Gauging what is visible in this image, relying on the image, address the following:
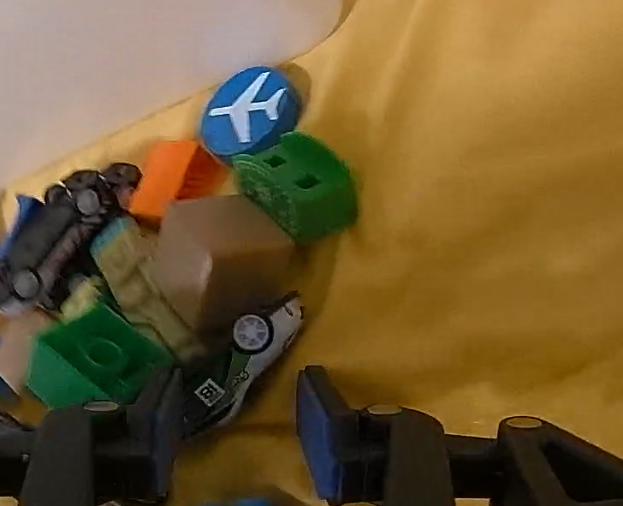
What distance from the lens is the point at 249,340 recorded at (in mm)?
171

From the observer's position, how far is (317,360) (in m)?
0.176

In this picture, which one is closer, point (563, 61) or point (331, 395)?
point (331, 395)

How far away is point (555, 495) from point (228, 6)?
19.0cm

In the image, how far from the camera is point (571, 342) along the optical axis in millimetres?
142

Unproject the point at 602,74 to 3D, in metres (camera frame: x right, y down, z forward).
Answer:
(0.082, -0.048, 0.160)

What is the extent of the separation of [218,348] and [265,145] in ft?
0.257

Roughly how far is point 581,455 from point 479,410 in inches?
2.60

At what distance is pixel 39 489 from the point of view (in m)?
0.071

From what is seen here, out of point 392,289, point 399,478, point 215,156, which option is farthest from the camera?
point 215,156

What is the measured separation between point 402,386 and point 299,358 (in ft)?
0.108

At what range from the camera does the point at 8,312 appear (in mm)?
220

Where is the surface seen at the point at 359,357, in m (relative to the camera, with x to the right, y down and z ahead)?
(0.013, 0.028, 0.169)

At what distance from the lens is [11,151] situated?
27.7 centimetres

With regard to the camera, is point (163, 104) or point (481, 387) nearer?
point (481, 387)

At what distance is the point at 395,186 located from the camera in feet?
0.608

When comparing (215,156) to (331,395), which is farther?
(215,156)

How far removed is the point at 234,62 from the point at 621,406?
0.593 feet

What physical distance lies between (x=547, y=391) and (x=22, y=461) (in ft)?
0.371

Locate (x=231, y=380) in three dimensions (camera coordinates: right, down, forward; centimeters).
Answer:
(-2.1, 3.5, 17.0)

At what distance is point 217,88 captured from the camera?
0.246m

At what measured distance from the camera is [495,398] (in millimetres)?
147

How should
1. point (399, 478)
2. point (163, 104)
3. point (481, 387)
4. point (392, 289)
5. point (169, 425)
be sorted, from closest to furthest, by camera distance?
point (399, 478)
point (169, 425)
point (481, 387)
point (392, 289)
point (163, 104)
